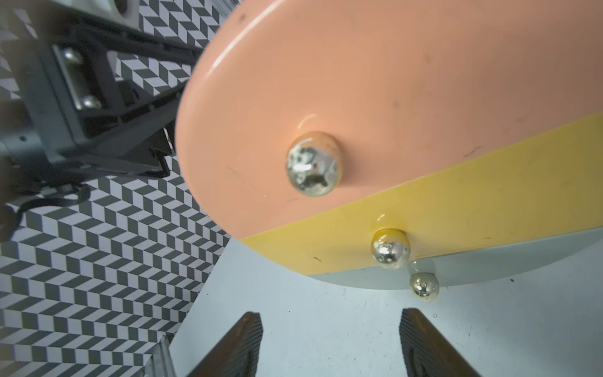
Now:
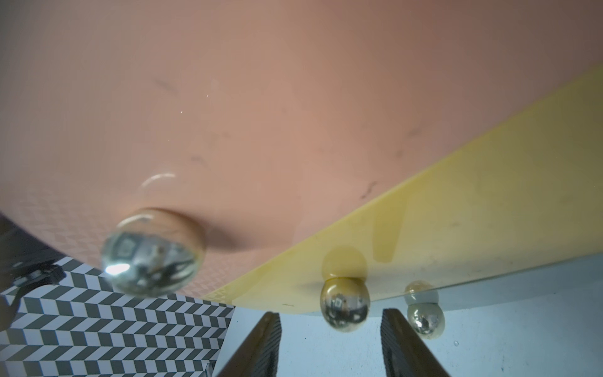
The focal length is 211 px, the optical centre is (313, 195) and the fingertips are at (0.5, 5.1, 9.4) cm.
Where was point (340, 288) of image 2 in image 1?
[389, 234]
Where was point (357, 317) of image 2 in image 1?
[400, 260]
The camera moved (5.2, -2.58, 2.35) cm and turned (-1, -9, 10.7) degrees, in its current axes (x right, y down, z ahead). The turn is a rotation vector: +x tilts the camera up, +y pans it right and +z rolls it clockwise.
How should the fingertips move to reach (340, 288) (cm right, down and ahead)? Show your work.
Match in image 1: (389, 234)
Lens distortion: small
With the camera's turn undone = (389, 234) rotated by (1, 9, -10.7) degrees = (435, 214)
Parallax in x = 435 - 340 = 95 px
Pixels from centre = 435 - 313 = 122 px
Depth = (focal length * move right - pixels from centre * move ahead) / parallax = (211 * 5.2 - 122 * 2.35) / 95 = (1097.2 - 286.7) / 95 = 810.5 / 95 = 8.5 cm
Right of the camera ~ 1.1 cm
Down from the camera ~ 3.5 cm
Offset = (right, down, depth) - fingertips = (1.1, 3.5, 8.5) - (0.5, 5.1, 9.4) = (0.6, -1.6, -0.9) cm
Would the fingertips close on that exact spot? no
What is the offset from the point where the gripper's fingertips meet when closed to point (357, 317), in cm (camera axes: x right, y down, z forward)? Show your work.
Match in image 1: (400, 260)
Lens distortion: small
With the camera's turn undone = (400, 260) rotated by (1, 9, -10.7) degrees = (453, 240)
Parallax in x = 453 - 357 = 96 px
Pixels from centre = 453 - 313 = 140 px
Depth = (focal length * move right - pixels from centre * move ahead) / parallax = (211 * 5.2 - 140 * 2.35) / 96 = (1097.2 - 329) / 96 = 768.2 / 96 = 8.0 cm
Right of the camera ~ 1.7 cm
Down from the camera ~ 4.3 cm
Offset = (right, down, depth) - fingertips = (1.7, 4.3, 8.0) - (0.5, 5.1, 9.4) = (1.2, -0.8, -1.4) cm
Would the fingertips close on that exact spot? maybe
